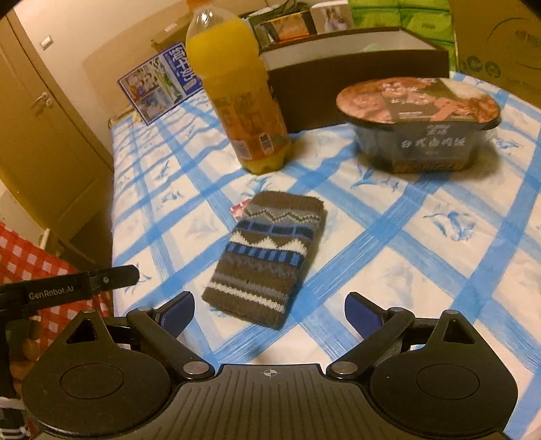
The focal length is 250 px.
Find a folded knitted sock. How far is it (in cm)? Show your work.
Position in the image: (271, 250)
Edges: (229, 236), (306, 271)
Size in the image = √((306 - 229)² + (271 - 236)²) = 85 px
Physical size ≈ 9.1 cm
Distance from the camera = focal length × physical size / size in the image = 250 × 9.1 / 85 = 26.8 cm
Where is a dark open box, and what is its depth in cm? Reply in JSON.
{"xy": [315, 90], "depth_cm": 33.6}
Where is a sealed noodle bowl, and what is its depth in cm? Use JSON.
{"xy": [419, 125], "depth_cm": 20.2}
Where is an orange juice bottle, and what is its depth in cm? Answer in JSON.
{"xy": [243, 101], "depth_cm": 28.2}
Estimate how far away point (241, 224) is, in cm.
28.4
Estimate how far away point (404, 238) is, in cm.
22.8
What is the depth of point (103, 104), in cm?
125.3
